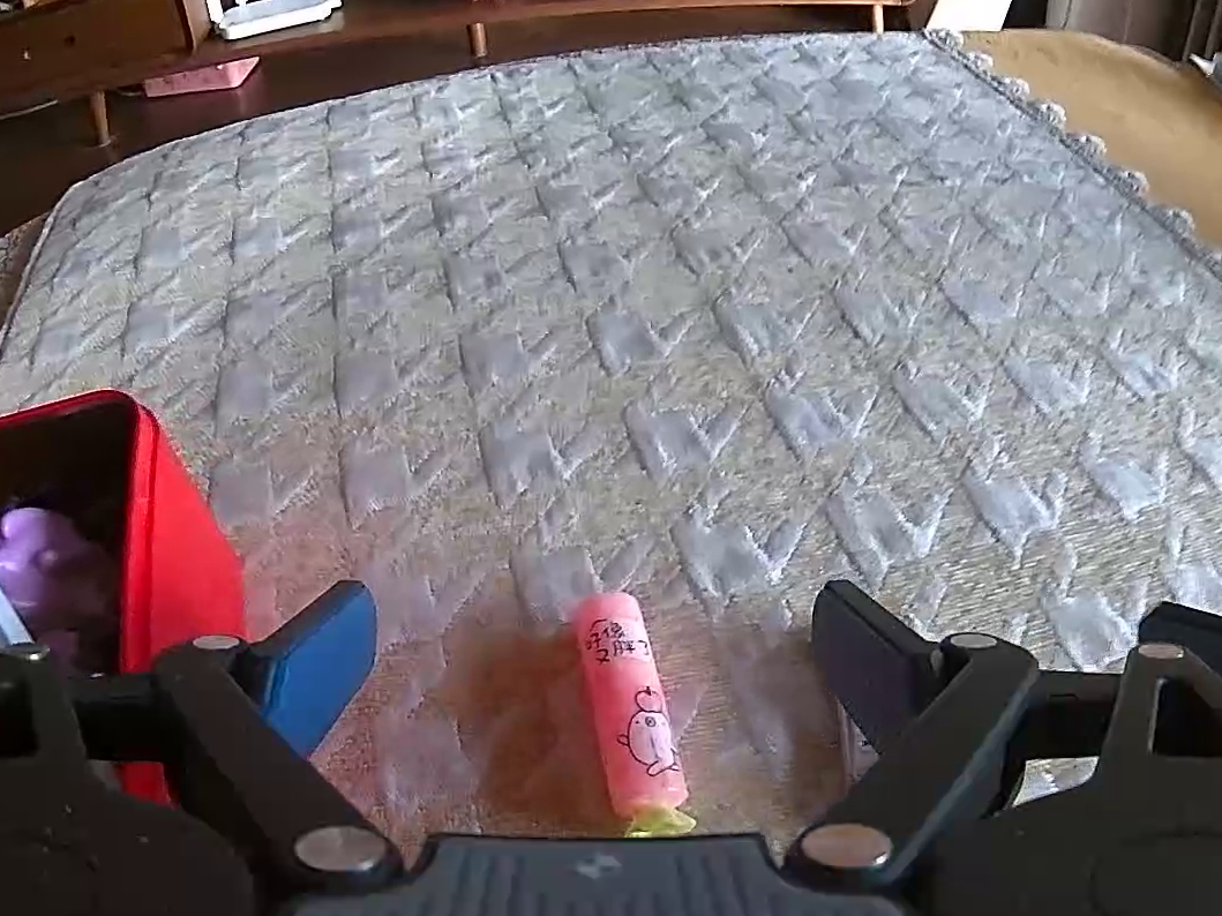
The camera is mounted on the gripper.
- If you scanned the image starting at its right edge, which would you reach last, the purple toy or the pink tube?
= the purple toy
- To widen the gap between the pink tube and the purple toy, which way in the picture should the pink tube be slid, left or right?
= right
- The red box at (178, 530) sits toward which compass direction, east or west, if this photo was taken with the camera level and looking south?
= east
